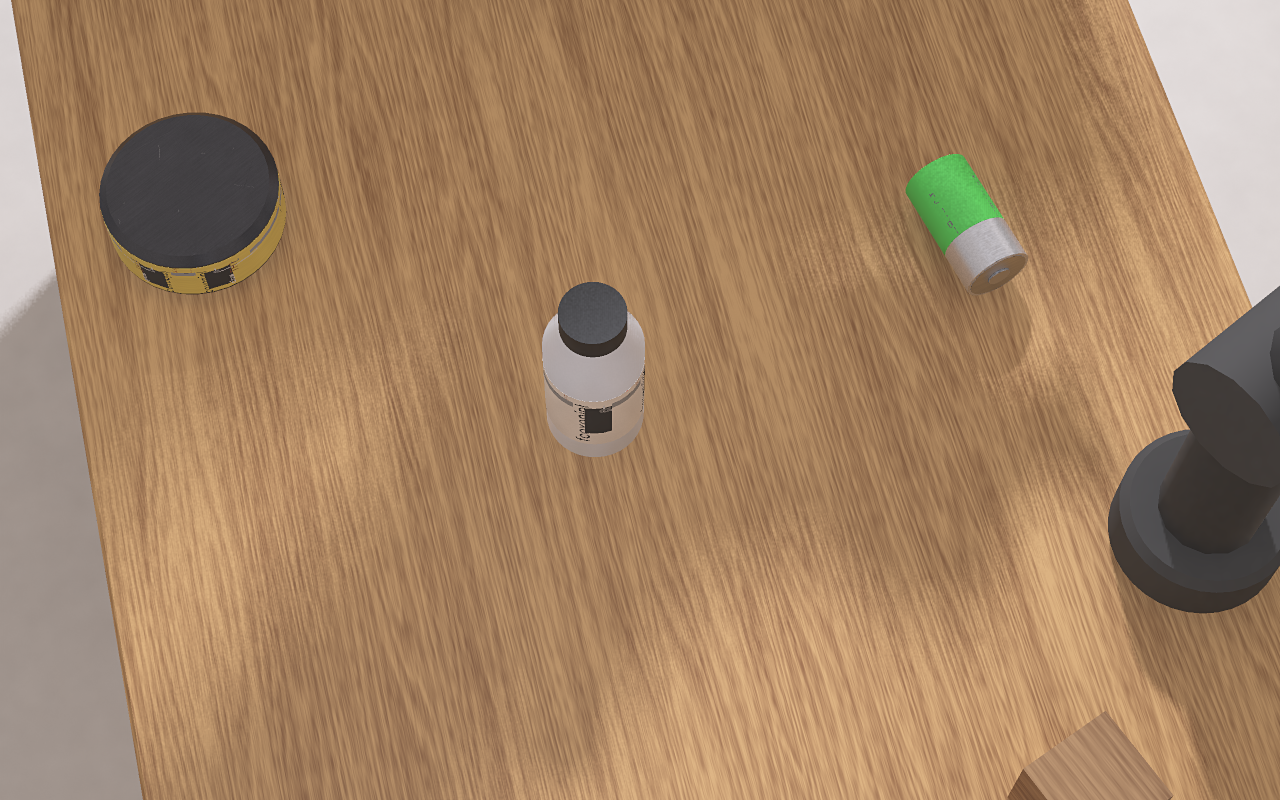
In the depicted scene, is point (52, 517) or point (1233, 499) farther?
point (52, 517)

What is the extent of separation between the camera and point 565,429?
3.510ft

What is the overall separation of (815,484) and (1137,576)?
0.496 ft

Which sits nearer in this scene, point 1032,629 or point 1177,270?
point 1032,629

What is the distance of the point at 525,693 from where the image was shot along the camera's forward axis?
40.94 inches

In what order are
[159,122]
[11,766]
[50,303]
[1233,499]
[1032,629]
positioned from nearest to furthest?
[1233,499]
[1032,629]
[159,122]
[11,766]
[50,303]

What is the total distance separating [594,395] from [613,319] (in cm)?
4.1

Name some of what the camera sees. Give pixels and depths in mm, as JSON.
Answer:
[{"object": "can", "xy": [193, 203], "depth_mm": 1104}, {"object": "bottle", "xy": [594, 371], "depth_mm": 1016}]

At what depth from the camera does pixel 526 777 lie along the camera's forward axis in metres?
1.02

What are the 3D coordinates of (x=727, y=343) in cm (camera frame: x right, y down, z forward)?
(4.2, -2.7, 111.4)

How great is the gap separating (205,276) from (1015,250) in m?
0.38

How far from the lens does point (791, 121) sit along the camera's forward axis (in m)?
1.17

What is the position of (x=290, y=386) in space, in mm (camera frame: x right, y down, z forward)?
(-164, -6, 1102)

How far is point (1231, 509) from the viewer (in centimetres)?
98.6

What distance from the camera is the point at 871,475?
1.08 m

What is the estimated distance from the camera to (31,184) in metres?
1.89

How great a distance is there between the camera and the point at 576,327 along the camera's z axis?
39.43 inches

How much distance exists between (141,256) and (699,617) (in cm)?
31.0
